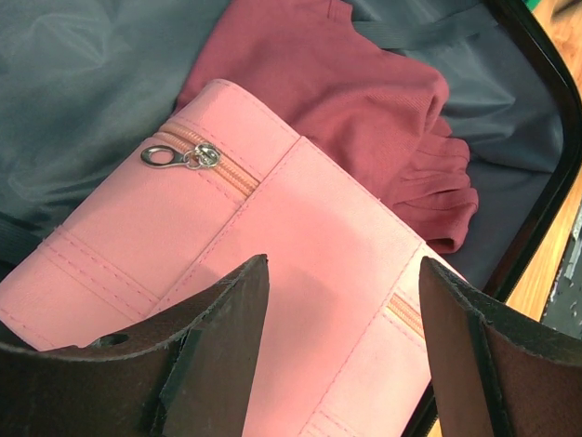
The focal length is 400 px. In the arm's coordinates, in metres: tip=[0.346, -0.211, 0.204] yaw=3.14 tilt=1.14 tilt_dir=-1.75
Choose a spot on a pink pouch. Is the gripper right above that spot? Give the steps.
Pink pouch: pixel (225, 192)
Spot straight below the gripper: (310, 272)
Gap right in the picture ≈ -0.041 m
Gap up in the picture ≈ 0.035 m
Picture right, in the arm's axes = (cos(yaw), sin(yaw)) = (cos(3.14), sin(3.14)) = (-1.000, 0.002)
Picture up, in the arm's axes = (-sin(yaw), cos(yaw)) = (-0.002, -1.000)
Move = gap right * picture right + gap up * picture up = -0.041 * (-1.000, 0.002) + 0.035 * (-0.002, -1.000) = (0.041, -0.035) m
Goal = tip + move = (0.346, -0.211) + (0.041, -0.035) = (0.387, -0.246) m
Distance to move = sqrt(0.041^2 + (-0.035)^2) = 0.054 m
Lined up (within 0.02 m)? 0.054 >= 0.02, so no
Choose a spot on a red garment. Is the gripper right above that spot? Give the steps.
Red garment: pixel (357, 97)
Spot straight below the gripper: (310, 272)
Gap right in the picture ≈ 0.054 m
Gap up in the picture ≈ 0.140 m
Picture right, in the arm's axes = (cos(yaw), sin(yaw)) = (cos(3.14), sin(3.14)) = (-1.000, 0.002)
Picture up, in the arm's axes = (-sin(yaw), cos(yaw)) = (-0.002, -1.000)
Move = gap right * picture right + gap up * picture up = 0.054 * (-1.000, 0.002) + 0.140 * (-0.002, -1.000) = (-0.054, -0.140) m
Goal = tip + move = (0.346, -0.211) + (-0.054, -0.140) = (0.292, -0.351) m
Distance to move = sqrt((-0.054)^2 + (-0.140)^2) = 0.150 m
Lined up (within 0.02 m)? 0.150 >= 0.02, so no
